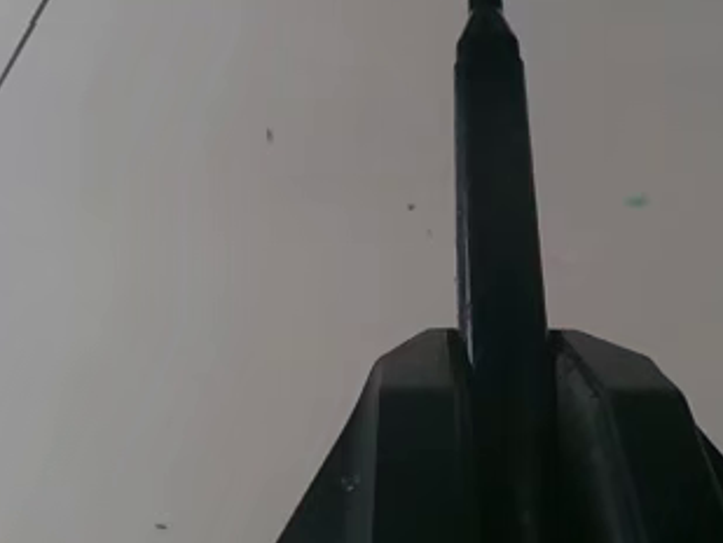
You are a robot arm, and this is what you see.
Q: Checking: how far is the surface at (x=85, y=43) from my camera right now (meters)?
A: It's roughly 0.255 meters from the lens.
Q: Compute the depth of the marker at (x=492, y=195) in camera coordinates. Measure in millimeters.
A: 97 millimeters.
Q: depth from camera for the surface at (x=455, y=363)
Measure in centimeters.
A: Looks like 8.3 centimeters.
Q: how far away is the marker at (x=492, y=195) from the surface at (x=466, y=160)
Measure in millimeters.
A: That's roughly 5 millimeters.
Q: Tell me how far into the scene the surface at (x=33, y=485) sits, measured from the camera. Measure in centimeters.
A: It's roughly 18.0 centimeters from the lens.
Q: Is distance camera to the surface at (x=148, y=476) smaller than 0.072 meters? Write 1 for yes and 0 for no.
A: 0
